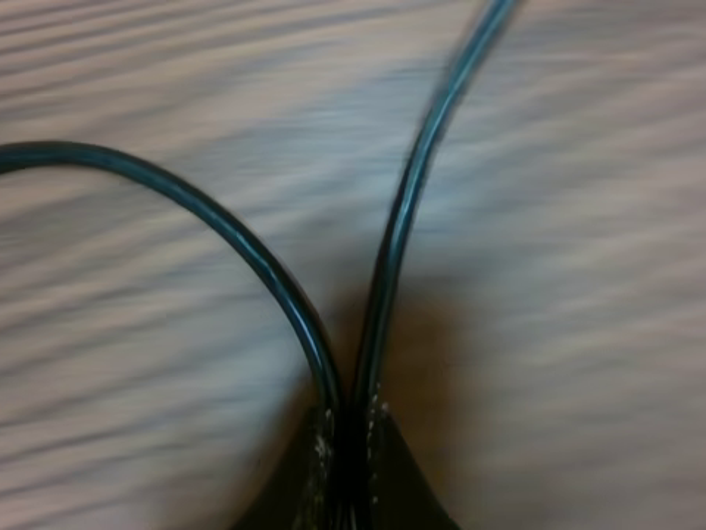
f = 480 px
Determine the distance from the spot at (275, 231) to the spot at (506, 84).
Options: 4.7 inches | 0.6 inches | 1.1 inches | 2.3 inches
2.3 inches
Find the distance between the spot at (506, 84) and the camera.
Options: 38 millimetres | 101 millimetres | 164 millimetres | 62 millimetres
101 millimetres
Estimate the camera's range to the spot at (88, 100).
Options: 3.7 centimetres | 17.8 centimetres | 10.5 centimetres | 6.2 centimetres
10.5 centimetres
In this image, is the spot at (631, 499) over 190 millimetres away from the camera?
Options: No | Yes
No
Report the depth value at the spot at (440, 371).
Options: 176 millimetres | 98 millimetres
98 millimetres
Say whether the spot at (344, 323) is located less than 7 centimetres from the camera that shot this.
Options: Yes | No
No
